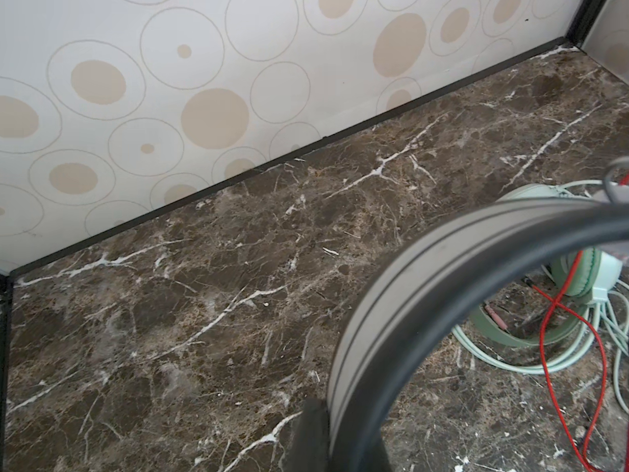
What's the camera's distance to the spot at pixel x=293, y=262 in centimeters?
It's about 52.4 centimetres away.
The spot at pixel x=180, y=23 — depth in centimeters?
Roughly 42.7 centimetres.
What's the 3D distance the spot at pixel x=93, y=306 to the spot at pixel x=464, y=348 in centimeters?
Around 53.2 centimetres.
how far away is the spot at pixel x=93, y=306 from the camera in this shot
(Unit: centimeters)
Estimated at 53.8 centimetres.
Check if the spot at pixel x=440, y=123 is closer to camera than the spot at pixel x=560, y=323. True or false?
False.
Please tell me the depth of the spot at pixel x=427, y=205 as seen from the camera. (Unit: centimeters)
The camera is 53.4 centimetres from the spot at pixel x=427, y=205.
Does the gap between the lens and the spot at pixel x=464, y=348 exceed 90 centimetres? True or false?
False.
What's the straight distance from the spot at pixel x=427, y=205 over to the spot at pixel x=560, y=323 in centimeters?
23.0 centimetres or so.
